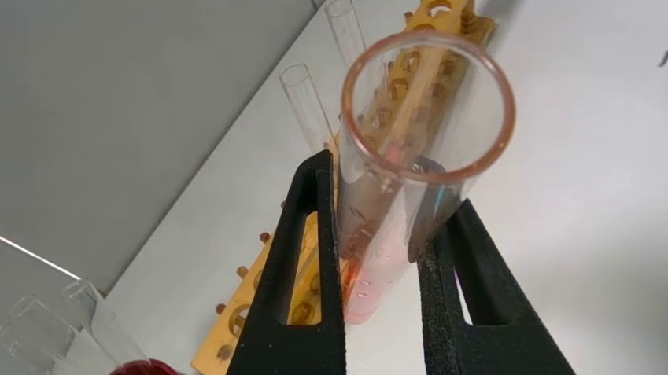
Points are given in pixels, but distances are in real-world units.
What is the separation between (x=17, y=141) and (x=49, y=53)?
0.231 ft

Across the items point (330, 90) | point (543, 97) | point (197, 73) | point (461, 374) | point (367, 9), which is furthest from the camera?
point (367, 9)

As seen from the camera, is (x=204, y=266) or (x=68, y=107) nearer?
(x=68, y=107)

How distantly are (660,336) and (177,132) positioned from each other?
0.44 meters

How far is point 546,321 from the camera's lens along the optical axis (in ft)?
1.18

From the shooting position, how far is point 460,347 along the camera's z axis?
7.7cm

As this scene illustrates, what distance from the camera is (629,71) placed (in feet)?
1.45

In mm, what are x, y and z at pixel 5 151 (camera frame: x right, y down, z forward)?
(-245, -27, 373)

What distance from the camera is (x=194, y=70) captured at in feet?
1.63

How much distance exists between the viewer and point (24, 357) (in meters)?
0.42

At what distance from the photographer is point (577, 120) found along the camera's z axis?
43.4 cm

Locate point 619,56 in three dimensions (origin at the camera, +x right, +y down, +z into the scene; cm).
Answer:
(25.5, -11.7, 45.3)

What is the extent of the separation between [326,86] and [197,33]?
0.14 meters

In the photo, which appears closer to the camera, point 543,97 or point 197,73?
point 543,97

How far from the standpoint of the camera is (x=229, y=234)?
0.49m

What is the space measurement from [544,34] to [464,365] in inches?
19.32

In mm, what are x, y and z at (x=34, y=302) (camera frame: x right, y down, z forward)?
(-257, 98, 429)

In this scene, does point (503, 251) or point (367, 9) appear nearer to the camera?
point (503, 251)

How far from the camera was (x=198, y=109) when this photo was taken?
0.52m

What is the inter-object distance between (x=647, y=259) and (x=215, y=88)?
1.354 feet

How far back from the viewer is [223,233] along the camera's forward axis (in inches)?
19.29

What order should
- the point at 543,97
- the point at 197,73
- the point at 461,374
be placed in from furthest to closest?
the point at 197,73, the point at 543,97, the point at 461,374

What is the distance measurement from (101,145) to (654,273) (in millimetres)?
444
